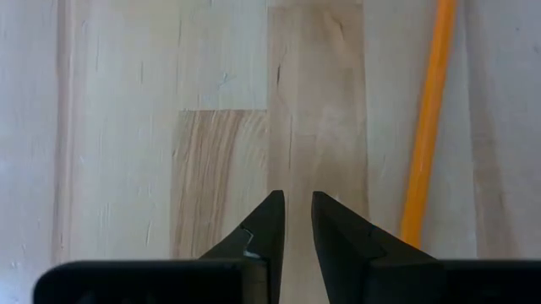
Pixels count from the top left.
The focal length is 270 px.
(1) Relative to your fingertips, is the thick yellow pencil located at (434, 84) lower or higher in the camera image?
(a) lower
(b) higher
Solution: b
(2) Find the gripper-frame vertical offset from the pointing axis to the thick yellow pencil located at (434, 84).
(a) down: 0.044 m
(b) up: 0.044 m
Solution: b
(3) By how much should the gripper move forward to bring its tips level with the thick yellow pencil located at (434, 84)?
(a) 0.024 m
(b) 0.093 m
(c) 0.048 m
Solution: a
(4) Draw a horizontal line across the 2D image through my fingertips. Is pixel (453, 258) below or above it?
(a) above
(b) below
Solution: b
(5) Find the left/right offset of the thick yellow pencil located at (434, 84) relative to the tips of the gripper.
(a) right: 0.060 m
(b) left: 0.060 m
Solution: a
